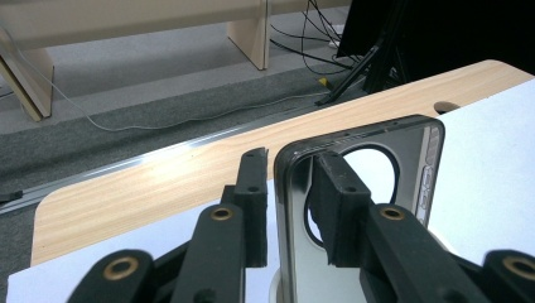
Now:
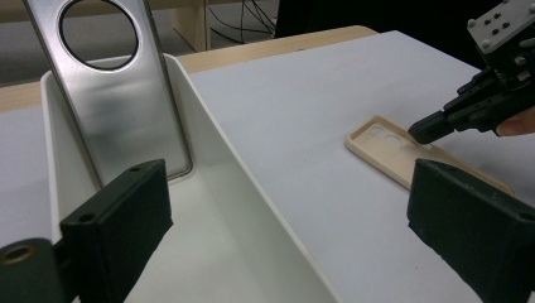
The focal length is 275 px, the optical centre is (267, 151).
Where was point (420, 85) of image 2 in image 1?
out of view
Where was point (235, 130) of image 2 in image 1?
hidden
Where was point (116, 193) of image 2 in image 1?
on the gripper
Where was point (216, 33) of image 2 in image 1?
[272, 43]
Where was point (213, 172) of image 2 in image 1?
out of view
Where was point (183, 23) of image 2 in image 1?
[240, 33]
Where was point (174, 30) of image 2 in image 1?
[229, 39]
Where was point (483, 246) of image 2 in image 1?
on the gripper
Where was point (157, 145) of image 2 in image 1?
out of view
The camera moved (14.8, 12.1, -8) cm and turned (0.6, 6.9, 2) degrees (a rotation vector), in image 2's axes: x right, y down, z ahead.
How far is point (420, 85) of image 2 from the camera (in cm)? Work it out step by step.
Match in image 1: out of view, so can't triangulate
Estimated depth ≈ 44.6 cm
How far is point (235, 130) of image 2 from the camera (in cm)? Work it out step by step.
Match in image 1: hidden, so can't triangulate
Estimated depth ≈ 32.1 cm
